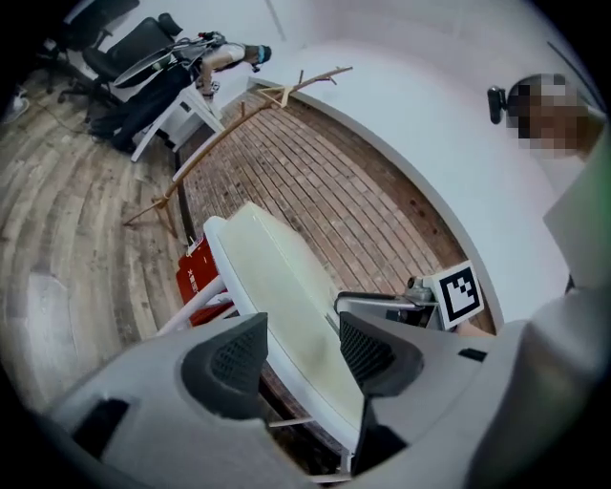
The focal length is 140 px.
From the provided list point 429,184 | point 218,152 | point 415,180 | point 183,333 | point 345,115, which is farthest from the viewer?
point 218,152

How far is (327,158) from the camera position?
2.643ft

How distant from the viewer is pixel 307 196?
31.10 inches

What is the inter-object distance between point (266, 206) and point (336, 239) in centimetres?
45.6

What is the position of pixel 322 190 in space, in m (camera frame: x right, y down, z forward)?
(0.094, -0.294, 0.777)

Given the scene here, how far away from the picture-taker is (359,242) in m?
0.687

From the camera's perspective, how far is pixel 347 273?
2.214ft

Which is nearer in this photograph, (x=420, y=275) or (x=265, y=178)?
(x=420, y=275)

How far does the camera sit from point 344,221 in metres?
0.722

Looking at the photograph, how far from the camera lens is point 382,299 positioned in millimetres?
168

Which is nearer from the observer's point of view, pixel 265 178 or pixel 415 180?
pixel 415 180

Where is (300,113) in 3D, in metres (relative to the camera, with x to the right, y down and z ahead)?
(-0.042, -1.058, 0.938)

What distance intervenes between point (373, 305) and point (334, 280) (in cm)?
53.8

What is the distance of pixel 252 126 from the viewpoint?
103.4 centimetres

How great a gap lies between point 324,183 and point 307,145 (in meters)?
0.335

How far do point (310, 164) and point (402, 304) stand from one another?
2.885 ft

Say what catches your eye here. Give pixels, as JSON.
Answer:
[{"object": "folder", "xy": [285, 286]}]

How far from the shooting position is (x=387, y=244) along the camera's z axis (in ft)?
2.144
